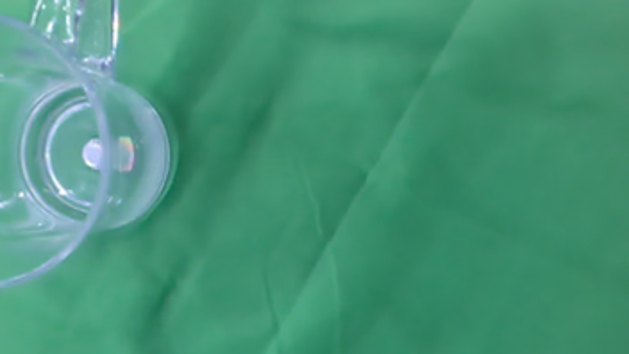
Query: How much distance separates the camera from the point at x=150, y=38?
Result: I'd say 32.7 centimetres.
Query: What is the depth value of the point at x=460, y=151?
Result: 32.1 centimetres or so.
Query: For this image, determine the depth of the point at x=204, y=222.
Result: 32.8 centimetres or so.
